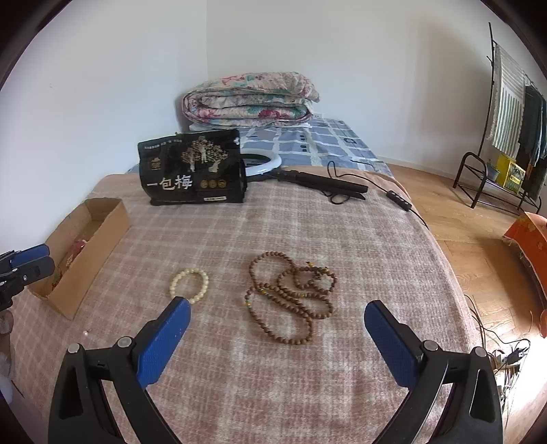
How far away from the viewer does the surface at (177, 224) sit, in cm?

37.1 cm

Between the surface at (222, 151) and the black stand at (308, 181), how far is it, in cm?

20.5 cm

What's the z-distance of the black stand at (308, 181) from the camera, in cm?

46.6 cm

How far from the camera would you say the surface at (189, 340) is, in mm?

210 mm

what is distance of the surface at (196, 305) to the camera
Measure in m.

0.246 m

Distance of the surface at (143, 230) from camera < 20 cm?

No

